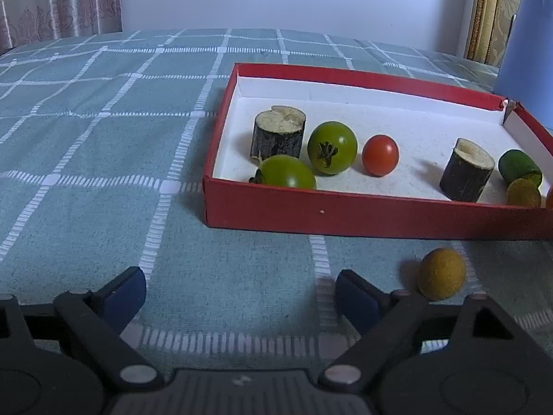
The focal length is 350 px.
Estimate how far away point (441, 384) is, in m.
0.051
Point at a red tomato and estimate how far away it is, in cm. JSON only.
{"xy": [379, 152], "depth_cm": 21.9}
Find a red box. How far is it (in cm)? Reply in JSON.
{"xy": [418, 112], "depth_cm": 32.1}
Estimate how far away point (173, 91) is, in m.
0.348
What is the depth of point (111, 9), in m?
1.153
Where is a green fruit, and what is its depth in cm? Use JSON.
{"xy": [332, 143], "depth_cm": 21.3}
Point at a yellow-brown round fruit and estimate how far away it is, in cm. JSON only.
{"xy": [441, 273], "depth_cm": 14.3}
